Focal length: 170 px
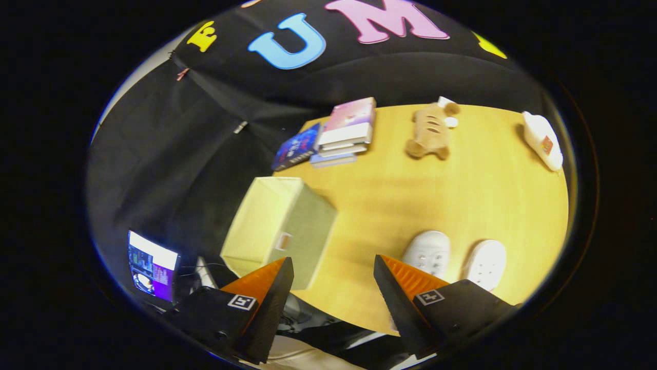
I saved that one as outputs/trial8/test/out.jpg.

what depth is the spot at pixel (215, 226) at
Around 89.1 centimeters.
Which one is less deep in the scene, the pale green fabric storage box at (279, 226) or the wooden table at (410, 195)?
The pale green fabric storage box is nearer.
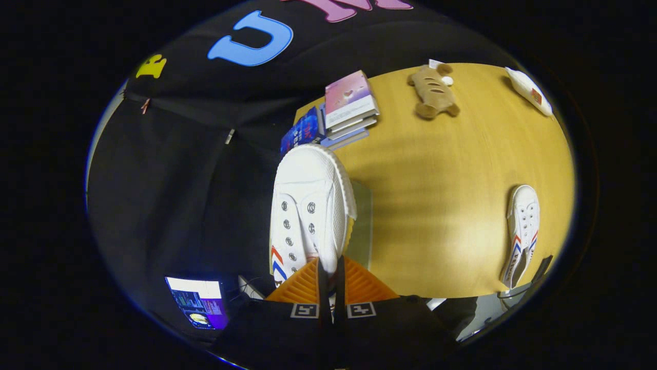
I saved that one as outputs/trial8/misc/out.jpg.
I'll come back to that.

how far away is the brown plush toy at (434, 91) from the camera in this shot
It's about 29.9 centimeters away.
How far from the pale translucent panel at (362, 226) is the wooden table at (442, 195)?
I'd say 20.7 centimeters.
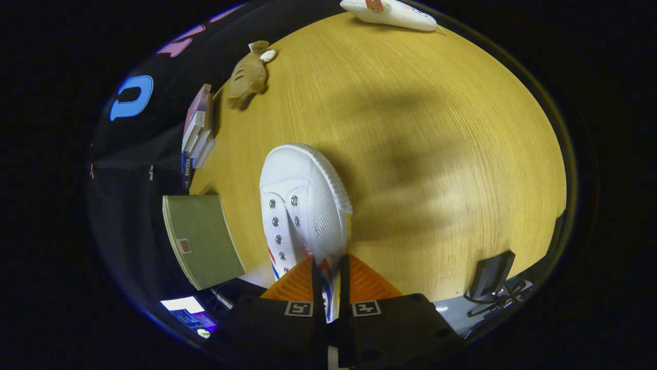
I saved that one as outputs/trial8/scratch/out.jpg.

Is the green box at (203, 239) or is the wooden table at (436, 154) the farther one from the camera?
That would be the green box.
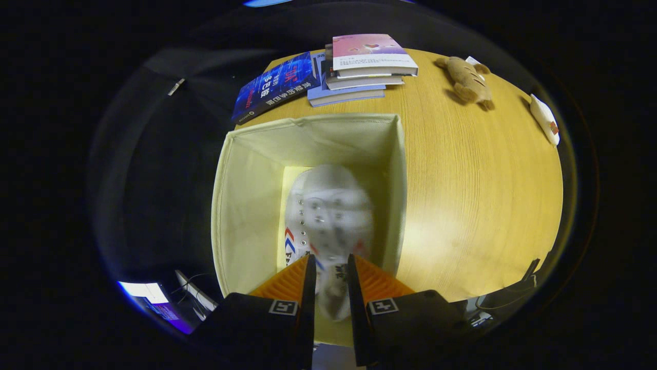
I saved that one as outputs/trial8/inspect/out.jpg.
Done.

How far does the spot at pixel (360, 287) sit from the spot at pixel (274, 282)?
5.6 centimeters
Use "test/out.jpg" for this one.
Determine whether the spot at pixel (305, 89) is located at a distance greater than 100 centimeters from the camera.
no
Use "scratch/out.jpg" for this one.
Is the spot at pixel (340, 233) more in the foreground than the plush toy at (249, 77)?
yes
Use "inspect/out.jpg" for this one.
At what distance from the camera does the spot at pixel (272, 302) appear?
The spot at pixel (272, 302) sits about 6.2 centimeters away.
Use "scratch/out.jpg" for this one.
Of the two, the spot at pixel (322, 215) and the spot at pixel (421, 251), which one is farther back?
Probably the spot at pixel (421, 251).
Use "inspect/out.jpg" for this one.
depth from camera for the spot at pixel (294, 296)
Its depth is about 7.7 centimeters.
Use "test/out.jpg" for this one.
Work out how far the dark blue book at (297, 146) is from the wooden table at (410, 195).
About 46.9 centimeters, straight-line.
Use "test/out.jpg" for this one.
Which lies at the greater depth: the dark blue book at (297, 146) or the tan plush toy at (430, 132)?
Probably the dark blue book.
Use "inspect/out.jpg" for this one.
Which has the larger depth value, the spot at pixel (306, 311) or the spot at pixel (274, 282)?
the spot at pixel (274, 282)
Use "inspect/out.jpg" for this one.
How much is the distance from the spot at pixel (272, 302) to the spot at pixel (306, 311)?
Around 1.8 centimeters.
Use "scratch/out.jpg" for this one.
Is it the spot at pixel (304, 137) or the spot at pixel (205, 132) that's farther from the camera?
The spot at pixel (205, 132) is deeper.
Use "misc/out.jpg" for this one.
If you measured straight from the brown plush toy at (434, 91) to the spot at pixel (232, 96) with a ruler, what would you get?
Around 98.7 centimeters.
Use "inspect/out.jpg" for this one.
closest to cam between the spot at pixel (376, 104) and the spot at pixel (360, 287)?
I'd say the spot at pixel (360, 287).
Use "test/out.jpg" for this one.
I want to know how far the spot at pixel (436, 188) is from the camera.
Around 34.7 centimeters.
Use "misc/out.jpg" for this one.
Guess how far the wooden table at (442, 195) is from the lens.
It's roughly 32.4 centimeters from the lens.
